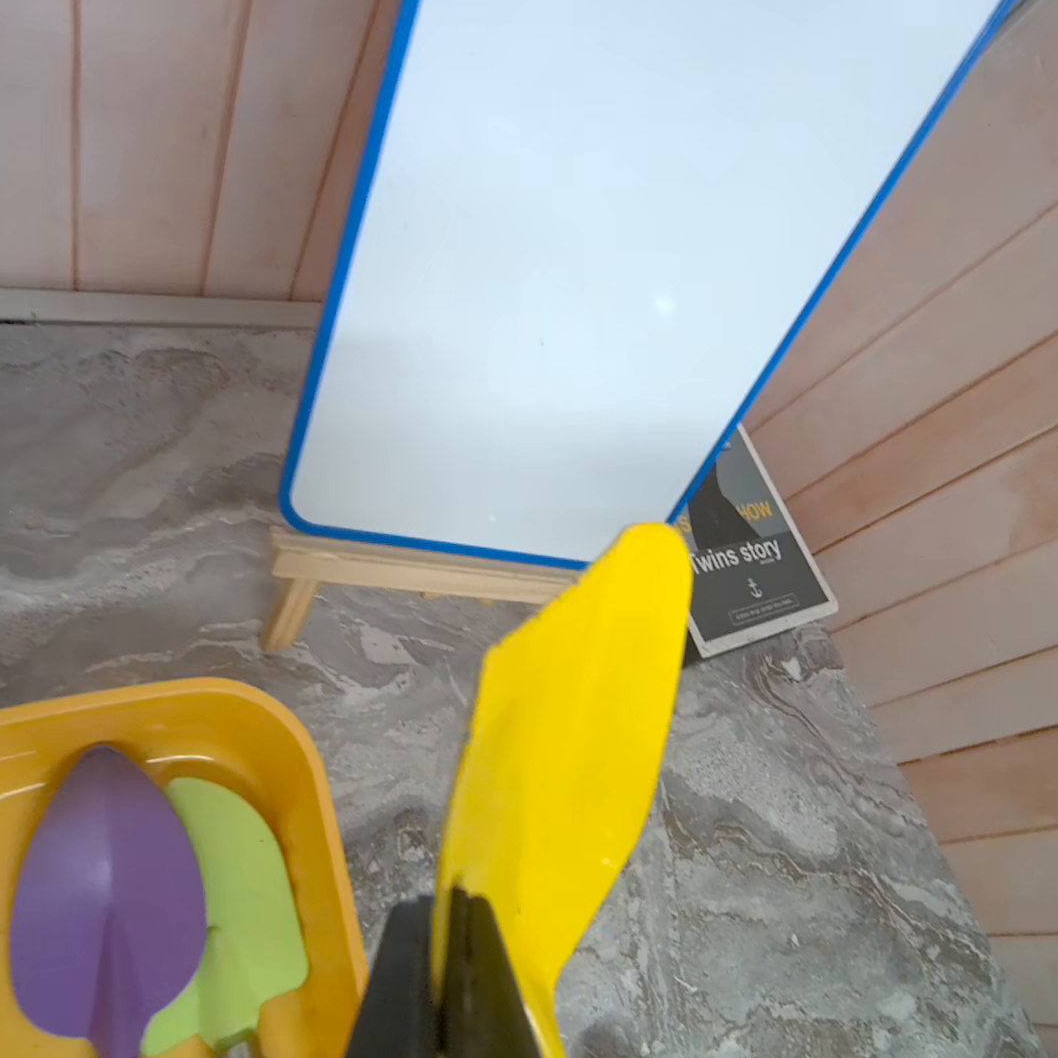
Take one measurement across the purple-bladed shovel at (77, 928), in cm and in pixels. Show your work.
Actual size ≈ 7.3 cm
Opposite edges: (13, 908), (196, 967)
Apparent size = √((196 − 13)² + (967 − 908)²) = 192 px
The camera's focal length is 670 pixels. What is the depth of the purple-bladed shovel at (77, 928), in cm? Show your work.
Depth = focal length × actual size ÷ apparent size = 670 × 7.3 ÷ 192 = 25.5 cm
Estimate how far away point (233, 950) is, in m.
0.284
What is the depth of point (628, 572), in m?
0.103
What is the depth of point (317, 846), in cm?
27.7
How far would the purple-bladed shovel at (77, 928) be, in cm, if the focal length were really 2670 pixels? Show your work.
Depth = focal length × actual size ÷ apparent size = 2670 × 7.3 ÷ 192 = 101.5 cm
